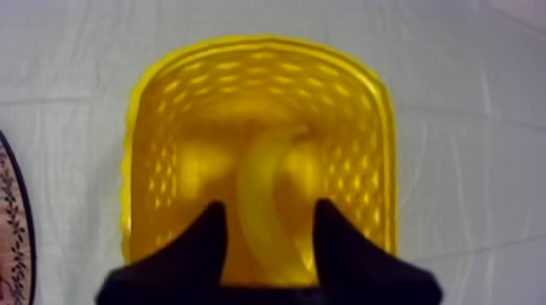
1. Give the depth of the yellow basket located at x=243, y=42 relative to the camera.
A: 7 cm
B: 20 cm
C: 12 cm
B: 20 cm
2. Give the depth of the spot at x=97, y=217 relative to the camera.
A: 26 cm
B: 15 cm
A: 26 cm
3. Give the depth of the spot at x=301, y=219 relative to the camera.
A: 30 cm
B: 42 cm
A: 30 cm
